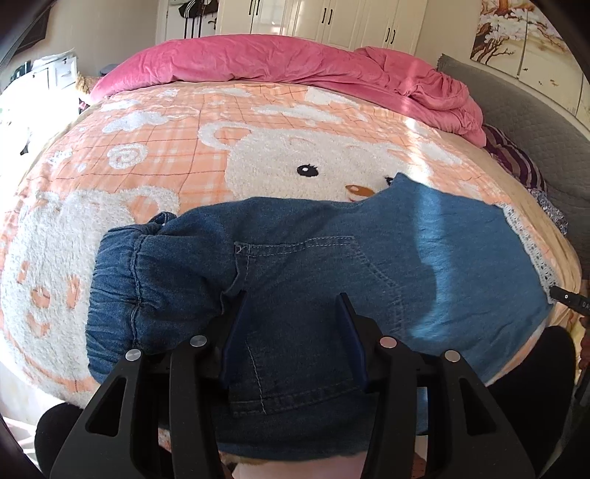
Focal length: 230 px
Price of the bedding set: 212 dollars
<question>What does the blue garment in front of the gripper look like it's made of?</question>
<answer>It looks like it's made of denim.</answer>
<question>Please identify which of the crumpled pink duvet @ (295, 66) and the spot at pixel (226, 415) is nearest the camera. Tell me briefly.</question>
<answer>That would be the spot at pixel (226, 415).</answer>
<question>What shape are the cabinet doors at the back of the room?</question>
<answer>Tall rectangles</answer>
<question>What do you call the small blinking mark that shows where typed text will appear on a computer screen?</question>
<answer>The cursor</answer>
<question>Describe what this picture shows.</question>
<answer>A black gripper is over a blue garment laid on a bed with a fluffy patterned blanket, with bedding bunched up behind it and cabinets at the back of the room.</answer>
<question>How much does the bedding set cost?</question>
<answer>212 dollars</answer>
